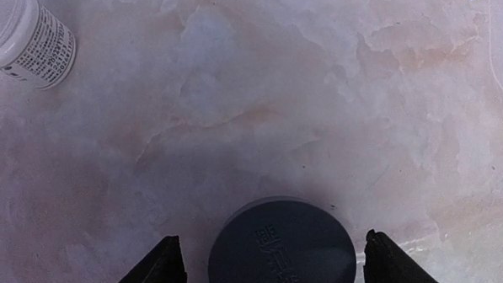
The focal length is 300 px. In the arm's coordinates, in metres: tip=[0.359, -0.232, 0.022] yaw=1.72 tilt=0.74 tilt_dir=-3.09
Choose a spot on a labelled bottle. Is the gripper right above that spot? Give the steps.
Labelled bottle: at (38, 47)
Where the gripper would land: (274, 250)
Gap right in the picture ~ -0.094 m
Gap up in the picture ~ 0.072 m
Picture right, in the arm's axes = (cos(yaw), sin(yaw)) = (cos(1.72), sin(1.72)) = (-0.149, 0.989)
Picture up, in the arm's axes = (-sin(yaw), cos(yaw)) = (-0.989, -0.149)
Move = gap right * picture right + gap up * picture up = -0.094 * (-0.149, 0.989) + 0.072 * (-0.989, -0.149) = (-0.057, -0.104) m
Goal = tip + move = (0.359, -0.232) + (-0.057, -0.104) = (0.302, -0.336) m
Length of the move = sqrt((-0.057)**2 + (-0.104)**2) = 0.119 m
Lined up (within 0.02 m)? 0.119 >= 0.02, so no
